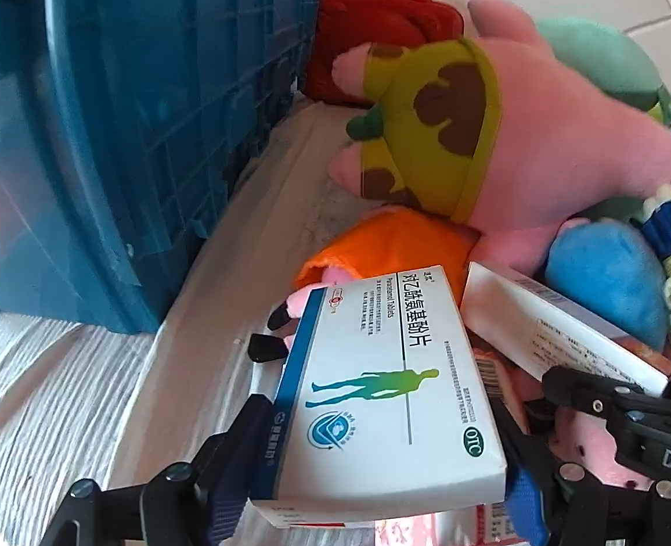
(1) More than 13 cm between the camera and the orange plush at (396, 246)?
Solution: yes
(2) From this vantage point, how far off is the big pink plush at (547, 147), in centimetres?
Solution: approx. 17.7 cm
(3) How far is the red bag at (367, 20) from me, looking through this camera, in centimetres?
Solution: approx. 50.1 cm
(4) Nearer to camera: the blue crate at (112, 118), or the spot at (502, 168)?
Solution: the blue crate at (112, 118)
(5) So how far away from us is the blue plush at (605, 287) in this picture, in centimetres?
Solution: approx. 16.2 cm
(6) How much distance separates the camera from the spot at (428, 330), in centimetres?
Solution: approx. 12.8 cm
